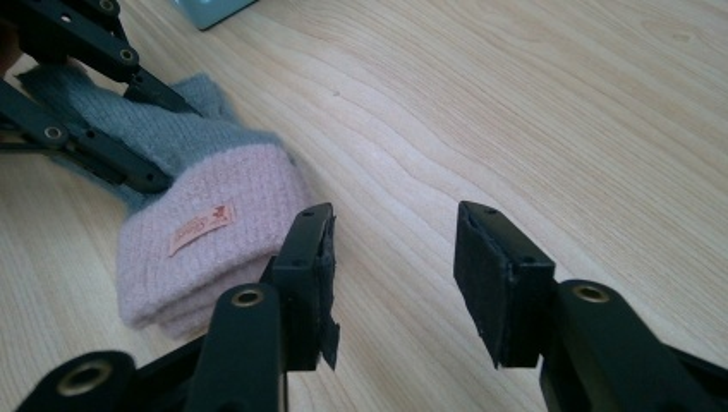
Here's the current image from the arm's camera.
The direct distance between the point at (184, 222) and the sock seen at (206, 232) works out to 1.3 cm.
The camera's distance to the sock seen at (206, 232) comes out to 14.7 cm.
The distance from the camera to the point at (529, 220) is 18.0 cm.
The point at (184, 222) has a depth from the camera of 15.2 cm.
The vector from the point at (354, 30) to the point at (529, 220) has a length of 16.3 cm.
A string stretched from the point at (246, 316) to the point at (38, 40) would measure 17.8 cm.
